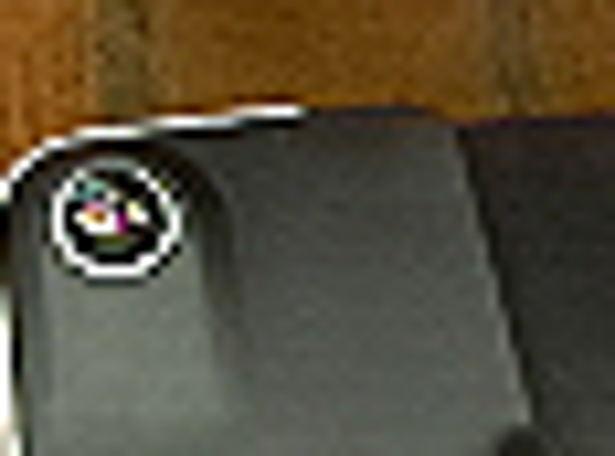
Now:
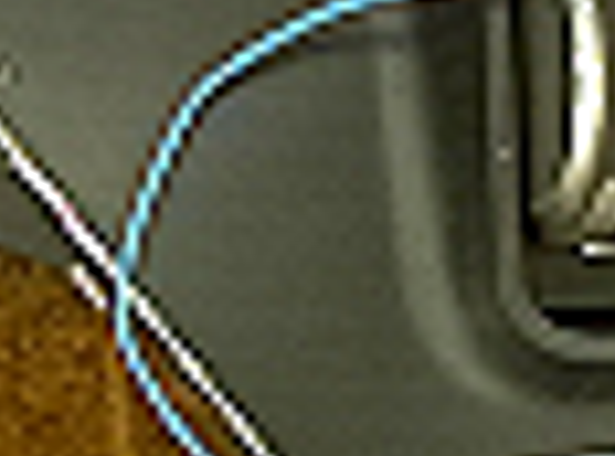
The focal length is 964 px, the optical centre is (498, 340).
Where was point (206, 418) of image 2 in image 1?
out of view
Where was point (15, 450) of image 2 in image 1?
out of view
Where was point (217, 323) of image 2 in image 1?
out of view
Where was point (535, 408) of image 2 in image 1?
out of view
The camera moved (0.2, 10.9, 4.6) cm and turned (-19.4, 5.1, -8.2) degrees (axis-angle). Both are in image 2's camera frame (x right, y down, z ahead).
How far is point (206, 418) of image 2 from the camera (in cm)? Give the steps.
Match in image 1: out of view, so can't triangulate
Depth by eye ≈ 39.6 cm
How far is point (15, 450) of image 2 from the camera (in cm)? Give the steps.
Match in image 1: out of view, so can't triangulate
Depth by eye ≈ 65.7 cm
